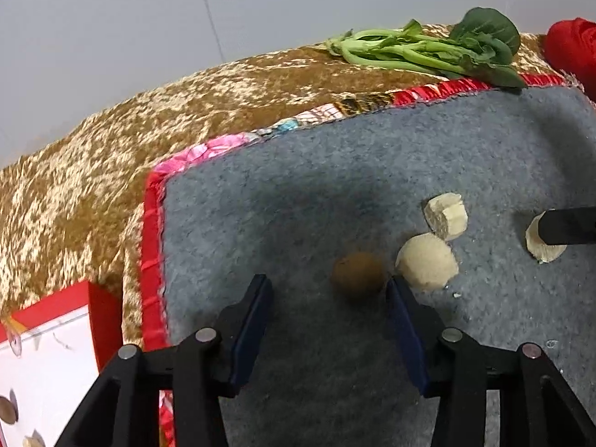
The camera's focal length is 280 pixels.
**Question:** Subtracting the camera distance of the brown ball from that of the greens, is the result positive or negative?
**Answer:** Positive.

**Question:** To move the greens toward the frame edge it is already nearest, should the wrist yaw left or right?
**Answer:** Left.

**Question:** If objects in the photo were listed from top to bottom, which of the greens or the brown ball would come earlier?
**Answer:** The greens.

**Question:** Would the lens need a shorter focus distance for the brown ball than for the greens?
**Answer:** Yes.

